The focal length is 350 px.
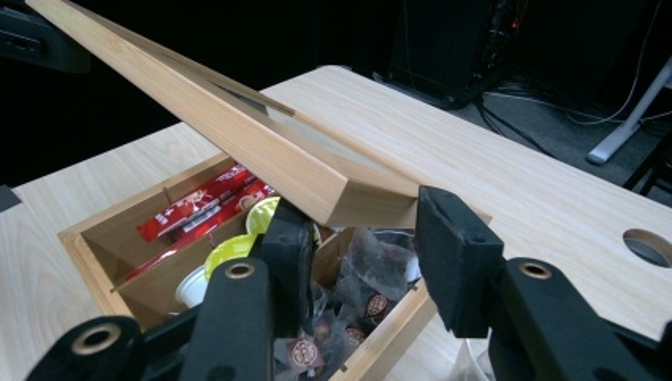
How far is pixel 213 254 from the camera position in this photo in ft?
0.780

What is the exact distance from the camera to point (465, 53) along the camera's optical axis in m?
1.595

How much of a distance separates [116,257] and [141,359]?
0.277 metres

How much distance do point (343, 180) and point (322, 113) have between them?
0.479 m

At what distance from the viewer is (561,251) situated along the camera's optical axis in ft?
1.136

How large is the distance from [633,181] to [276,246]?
1.240 metres

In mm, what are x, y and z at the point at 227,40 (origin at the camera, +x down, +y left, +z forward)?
(-507, 367, 1166)

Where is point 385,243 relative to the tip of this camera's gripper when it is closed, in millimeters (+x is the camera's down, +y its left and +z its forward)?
(33, -28, 142)

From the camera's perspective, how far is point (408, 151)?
464mm

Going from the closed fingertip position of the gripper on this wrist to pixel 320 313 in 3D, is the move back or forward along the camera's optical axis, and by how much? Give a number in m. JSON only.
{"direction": "forward", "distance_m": 0.131}

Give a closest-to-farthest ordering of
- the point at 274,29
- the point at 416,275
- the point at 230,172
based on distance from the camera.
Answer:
the point at 416,275
the point at 230,172
the point at 274,29

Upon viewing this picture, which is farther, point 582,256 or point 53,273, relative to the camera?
point 582,256

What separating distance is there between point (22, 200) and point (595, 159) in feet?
6.137

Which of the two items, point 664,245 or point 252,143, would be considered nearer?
point 252,143

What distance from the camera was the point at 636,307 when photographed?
0.995 feet

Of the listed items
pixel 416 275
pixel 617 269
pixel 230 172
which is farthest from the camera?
pixel 617 269

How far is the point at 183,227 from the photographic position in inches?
10.73

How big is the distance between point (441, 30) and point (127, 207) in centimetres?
165.0

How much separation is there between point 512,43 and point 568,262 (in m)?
1.953

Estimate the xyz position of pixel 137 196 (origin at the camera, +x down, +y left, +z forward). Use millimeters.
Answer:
(5, 165, 285)

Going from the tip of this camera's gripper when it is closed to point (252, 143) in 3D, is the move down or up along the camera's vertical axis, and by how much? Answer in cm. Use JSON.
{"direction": "up", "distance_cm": 1.7}

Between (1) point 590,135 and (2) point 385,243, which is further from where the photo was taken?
(1) point 590,135

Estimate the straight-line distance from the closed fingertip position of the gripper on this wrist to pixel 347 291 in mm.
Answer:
160

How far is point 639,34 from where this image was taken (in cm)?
156.0

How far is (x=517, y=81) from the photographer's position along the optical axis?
2.080 metres

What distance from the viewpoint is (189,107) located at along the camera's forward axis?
0.095 meters

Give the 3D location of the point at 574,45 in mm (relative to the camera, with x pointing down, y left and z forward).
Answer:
(-656, -1085, 1551)
